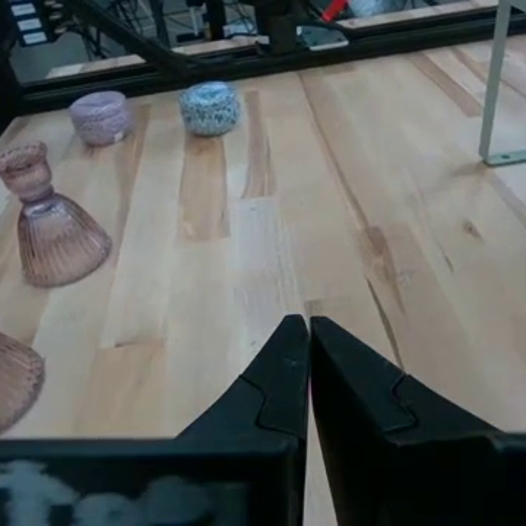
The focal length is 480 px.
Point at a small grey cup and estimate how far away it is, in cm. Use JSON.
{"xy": [209, 107], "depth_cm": 47.5}
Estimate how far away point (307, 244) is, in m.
0.346
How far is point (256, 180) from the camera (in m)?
0.422
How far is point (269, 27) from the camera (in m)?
0.600
